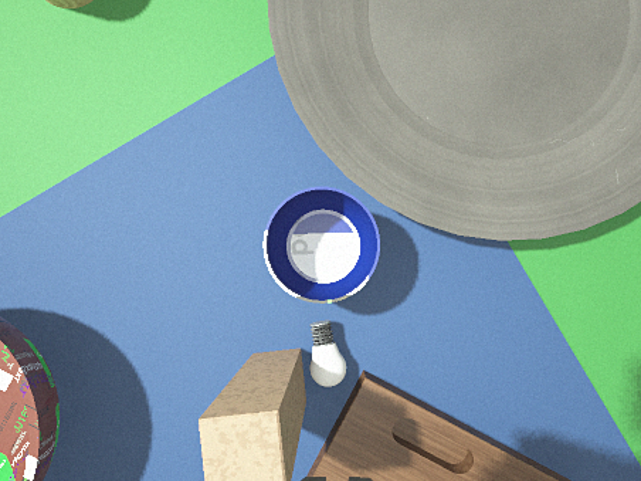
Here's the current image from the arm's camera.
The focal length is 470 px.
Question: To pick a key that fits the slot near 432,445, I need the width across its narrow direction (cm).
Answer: 1.5 cm

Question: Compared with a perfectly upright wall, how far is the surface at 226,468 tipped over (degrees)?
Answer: 90 degrees

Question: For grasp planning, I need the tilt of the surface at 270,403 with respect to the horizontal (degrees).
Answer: 90 degrees

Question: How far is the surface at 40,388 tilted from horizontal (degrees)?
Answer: 83 degrees

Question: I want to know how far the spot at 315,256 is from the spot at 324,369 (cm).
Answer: 6.1 cm

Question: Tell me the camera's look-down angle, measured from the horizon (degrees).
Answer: 87 degrees

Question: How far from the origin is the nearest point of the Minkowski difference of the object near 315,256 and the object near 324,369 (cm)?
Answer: 1.6 cm

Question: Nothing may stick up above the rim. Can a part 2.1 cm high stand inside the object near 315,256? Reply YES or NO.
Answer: YES

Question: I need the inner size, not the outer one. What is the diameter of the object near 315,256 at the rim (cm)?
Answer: 5.2 cm

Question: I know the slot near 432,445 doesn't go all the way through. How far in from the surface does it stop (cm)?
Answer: 1.2 cm

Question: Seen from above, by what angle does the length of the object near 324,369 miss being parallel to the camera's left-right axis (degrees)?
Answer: 80 degrees

